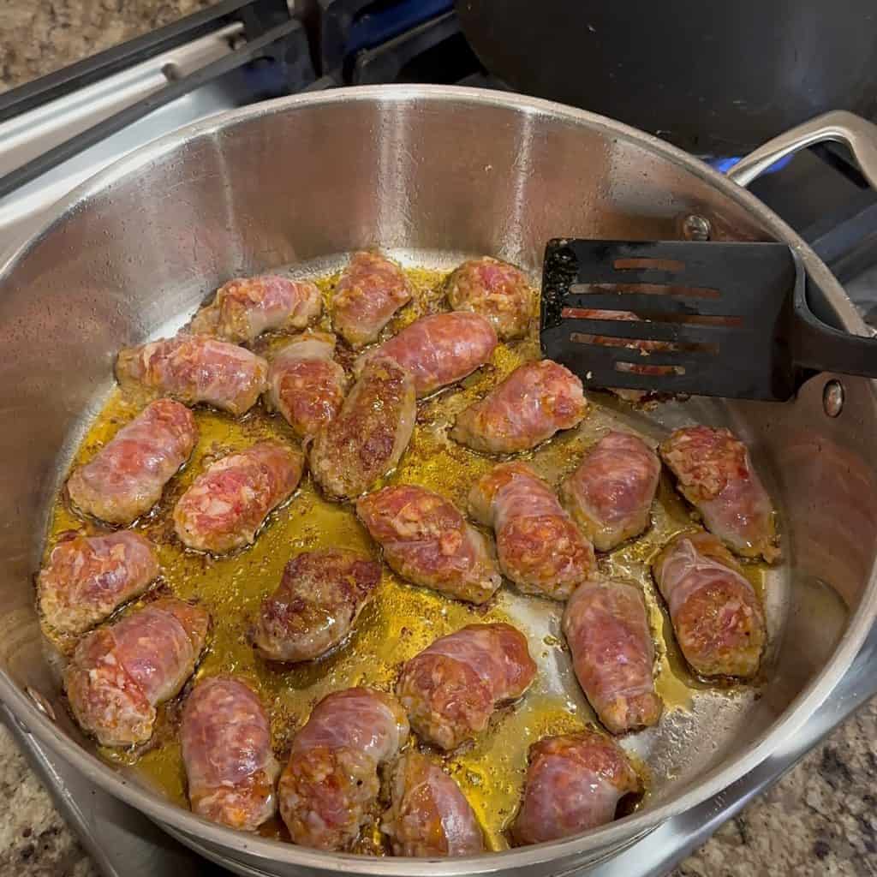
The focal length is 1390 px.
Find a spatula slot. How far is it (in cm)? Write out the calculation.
Pixel: (645, 343)
Edges: (569, 338), (718, 349)
Apparent size = √((718 − 569)² + (349 − 338)²) = 149 px
Real size ≈ 5.9 cm
Distance from the camera = focal length × real size / apparent size = 1390 × 5.9 / 149 = 55.0 cm
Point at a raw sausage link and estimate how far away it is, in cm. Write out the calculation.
Pixel: (338, 766)
Edges: (301, 845), (375, 691)
Apparent size = √((375 − 301)² + (845 − 691)²) = 171 px
Real size ≈ 5.6 cm
Distance from the camera = focal length × real size / apparent size = 1390 × 5.6 / 171 = 45.5 cm
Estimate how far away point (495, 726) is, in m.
0.49
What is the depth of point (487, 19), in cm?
55.7
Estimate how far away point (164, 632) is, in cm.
48.2
